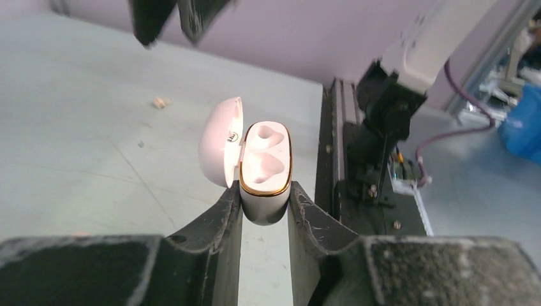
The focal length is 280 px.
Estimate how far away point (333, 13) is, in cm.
61.0
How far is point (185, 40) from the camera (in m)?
0.685
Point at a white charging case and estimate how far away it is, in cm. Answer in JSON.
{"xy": [258, 153], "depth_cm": 12.8}
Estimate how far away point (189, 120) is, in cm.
44.7
